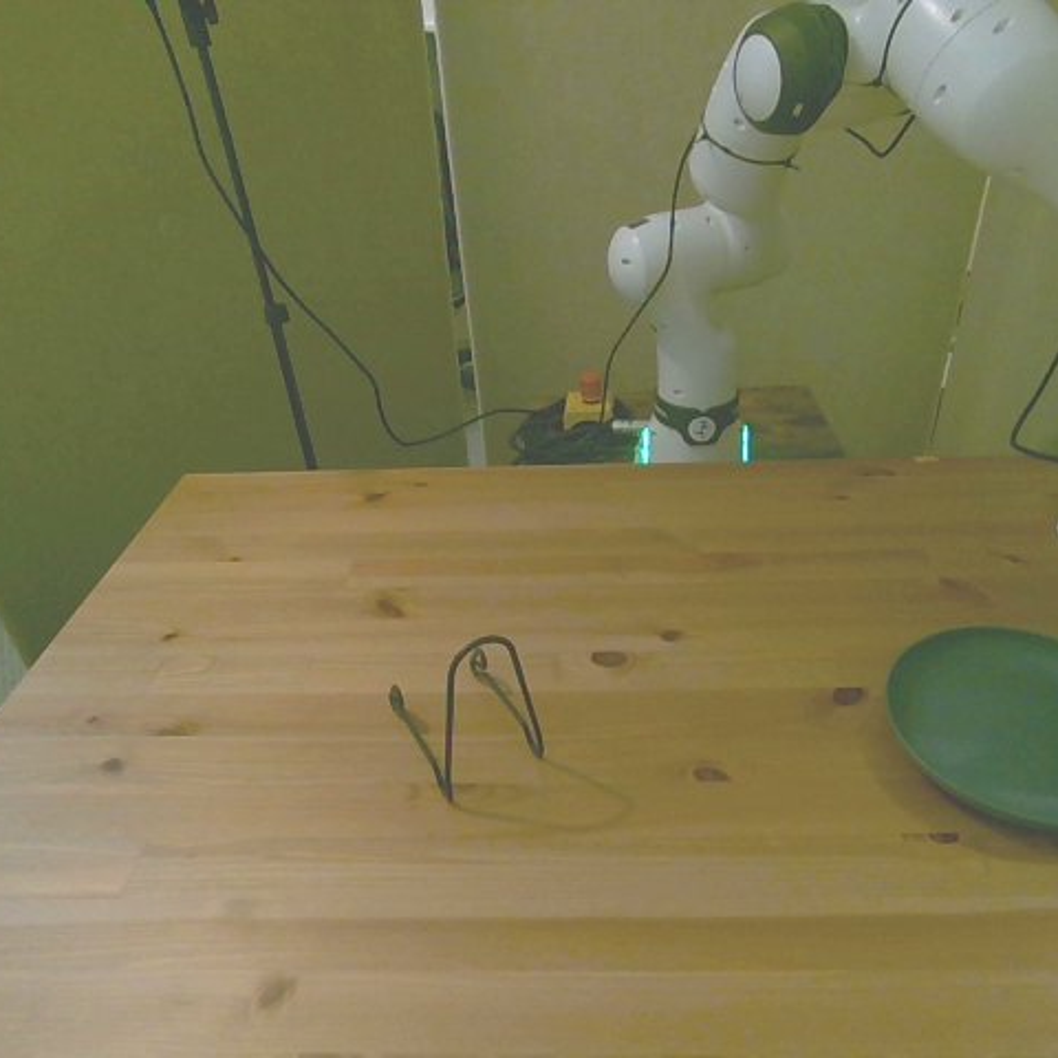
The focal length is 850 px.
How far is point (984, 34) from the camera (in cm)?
60.5
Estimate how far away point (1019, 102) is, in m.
0.608
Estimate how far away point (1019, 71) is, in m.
0.599
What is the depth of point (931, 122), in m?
0.660
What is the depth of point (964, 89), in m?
0.620
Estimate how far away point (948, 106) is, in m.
0.634
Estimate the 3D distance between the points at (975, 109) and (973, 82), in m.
0.018
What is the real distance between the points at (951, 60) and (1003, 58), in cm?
3.7
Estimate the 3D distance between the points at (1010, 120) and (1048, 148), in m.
0.044
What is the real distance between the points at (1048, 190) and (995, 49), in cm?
12.6
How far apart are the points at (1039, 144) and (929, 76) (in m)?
0.096
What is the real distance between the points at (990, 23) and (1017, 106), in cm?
6.1
